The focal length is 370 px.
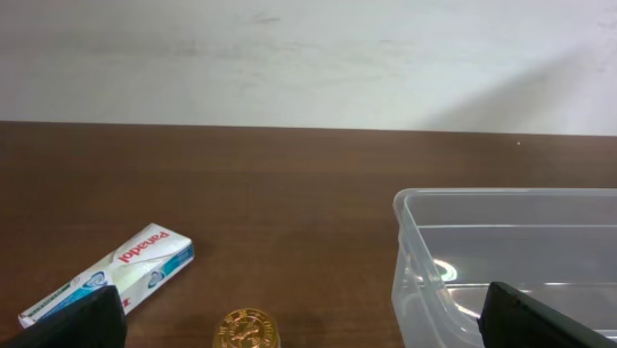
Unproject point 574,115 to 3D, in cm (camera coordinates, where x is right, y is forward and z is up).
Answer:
(47.2, 65.3, 10.3)

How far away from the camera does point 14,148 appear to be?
533mm

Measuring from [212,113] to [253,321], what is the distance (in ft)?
1.521

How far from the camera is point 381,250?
1.228 feet

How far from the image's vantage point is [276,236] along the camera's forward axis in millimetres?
388

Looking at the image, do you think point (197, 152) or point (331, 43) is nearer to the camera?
point (197, 152)

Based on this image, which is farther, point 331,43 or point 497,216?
point 331,43

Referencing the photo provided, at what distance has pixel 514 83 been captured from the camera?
0.621 m

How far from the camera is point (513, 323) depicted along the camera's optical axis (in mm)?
82

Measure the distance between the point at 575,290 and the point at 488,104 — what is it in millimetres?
387

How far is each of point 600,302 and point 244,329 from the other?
1.008 feet

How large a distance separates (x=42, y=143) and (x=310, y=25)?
446 millimetres

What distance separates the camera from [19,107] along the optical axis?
615 millimetres

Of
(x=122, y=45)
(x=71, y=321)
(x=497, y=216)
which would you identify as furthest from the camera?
(x=122, y=45)

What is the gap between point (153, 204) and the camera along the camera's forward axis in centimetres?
42.8

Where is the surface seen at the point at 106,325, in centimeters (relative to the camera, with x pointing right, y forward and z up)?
(-4.8, 8.7, -3.6)

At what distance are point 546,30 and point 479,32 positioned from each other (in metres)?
0.108

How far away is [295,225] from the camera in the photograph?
405 millimetres

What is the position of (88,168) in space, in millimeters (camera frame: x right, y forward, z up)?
(-295, 493, 8)

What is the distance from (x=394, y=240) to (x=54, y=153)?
19.17 inches

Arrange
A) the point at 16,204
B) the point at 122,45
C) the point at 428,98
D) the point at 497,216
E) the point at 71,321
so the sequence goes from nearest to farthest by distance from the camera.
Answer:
1. the point at 71,321
2. the point at 497,216
3. the point at 16,204
4. the point at 122,45
5. the point at 428,98

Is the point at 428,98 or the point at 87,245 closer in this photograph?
the point at 87,245

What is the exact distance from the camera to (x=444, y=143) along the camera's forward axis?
0.615 metres
